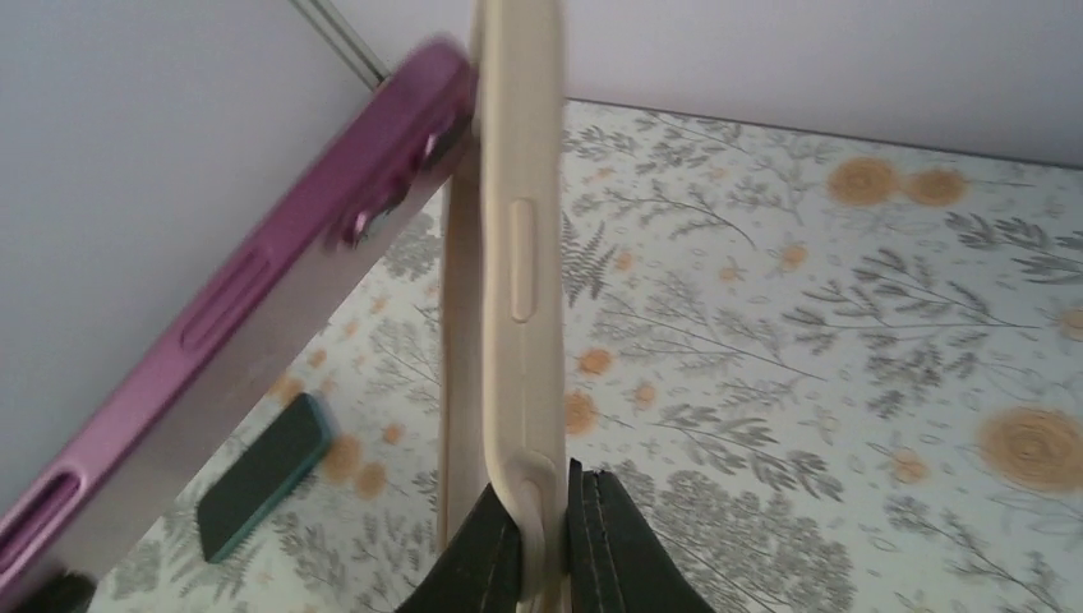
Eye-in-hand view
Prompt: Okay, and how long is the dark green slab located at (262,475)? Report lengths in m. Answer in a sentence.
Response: That's around 0.153 m.

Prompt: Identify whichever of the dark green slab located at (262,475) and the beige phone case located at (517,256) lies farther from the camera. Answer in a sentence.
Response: I'd go with the dark green slab.

